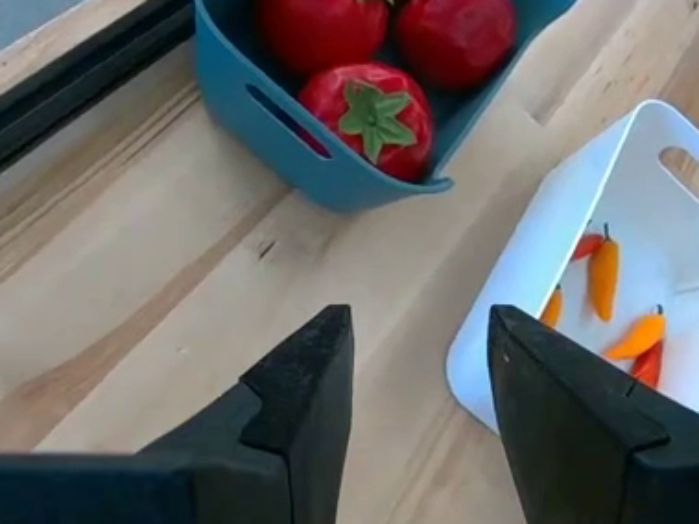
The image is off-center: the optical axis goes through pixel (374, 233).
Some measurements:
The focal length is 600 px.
What are the camera-frame x, y, z coordinates of the orange carrot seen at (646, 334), in inches? The axes are x right, y down, z forward. Answer: (6.7, 2.5, 14.6)
